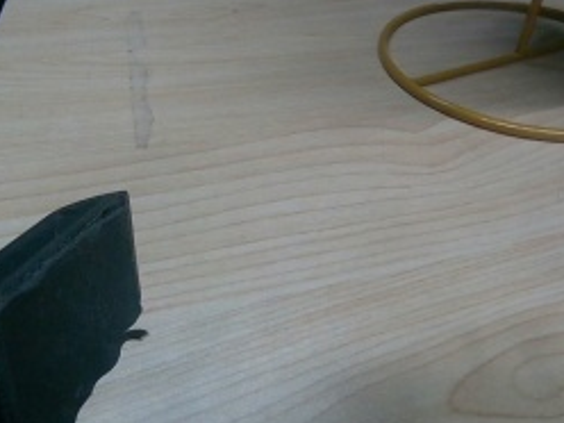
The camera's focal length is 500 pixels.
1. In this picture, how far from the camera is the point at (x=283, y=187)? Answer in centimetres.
19.6 centimetres
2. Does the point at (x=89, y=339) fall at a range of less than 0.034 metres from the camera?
no
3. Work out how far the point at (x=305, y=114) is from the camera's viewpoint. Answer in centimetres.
23.4 centimetres
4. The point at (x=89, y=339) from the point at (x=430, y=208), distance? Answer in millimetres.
138 millimetres
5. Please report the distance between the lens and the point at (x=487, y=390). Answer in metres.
0.131 metres
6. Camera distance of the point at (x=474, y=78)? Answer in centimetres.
25.4 centimetres
